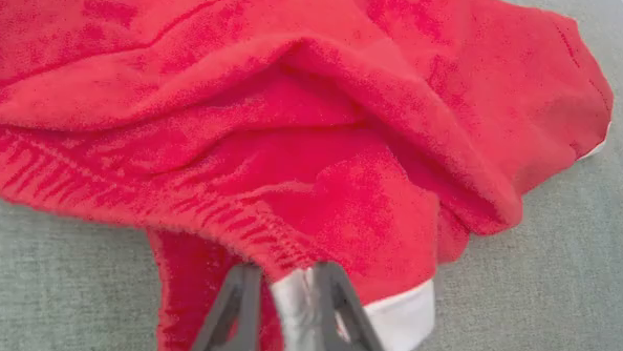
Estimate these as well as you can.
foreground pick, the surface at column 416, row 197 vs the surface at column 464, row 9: surface at column 416, row 197
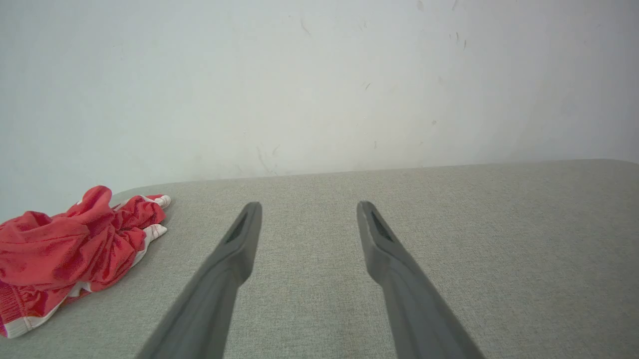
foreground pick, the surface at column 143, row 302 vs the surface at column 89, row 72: surface at column 143, row 302
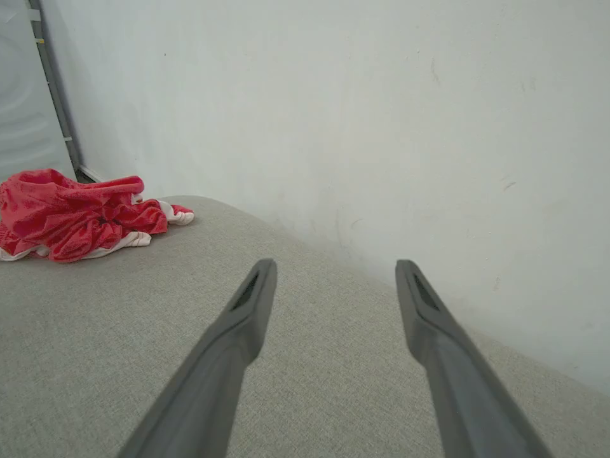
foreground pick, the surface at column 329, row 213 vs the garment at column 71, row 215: garment at column 71, row 215
